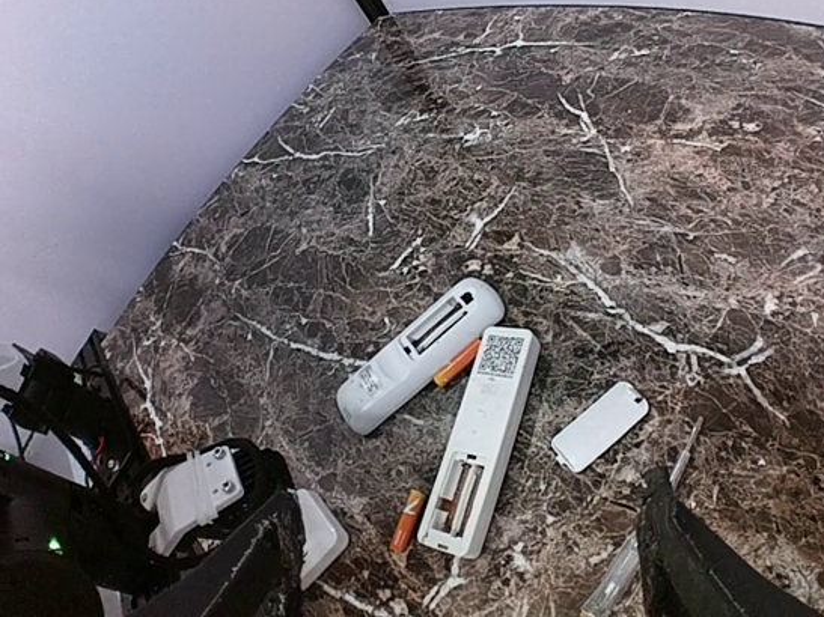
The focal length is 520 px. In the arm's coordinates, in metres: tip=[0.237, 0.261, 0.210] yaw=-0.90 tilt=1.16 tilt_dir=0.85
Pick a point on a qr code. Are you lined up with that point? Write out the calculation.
Qr code: pixel (500, 354)
Where the gripper would land if it went straight down: (608, 566)
Gap right in the image ≈ -0.052 m
Gap up in the image ≈ 0.137 m
Image right, in the arm's axes = (cos(yaw), sin(yaw)) = (cos(-0.90), sin(-0.90)) = (0.622, -0.783)
Image up, in the arm's axes = (-sin(yaw), cos(yaw)) = (0.783, 0.622)
Move = gap right × image right + gap up × image up = -0.052 × (0.622, -0.783) + 0.137 × (0.783, 0.622) = (0.075, 0.126) m
Goal = tip + move = (0.237, 0.261) + (0.075, 0.126) = (0.312, 0.387) m
Distance to move = √(0.075² + 0.126²) = 0.147 m
Lined up (within 0.02 m)? 0.147 ≥ 0.02, so no
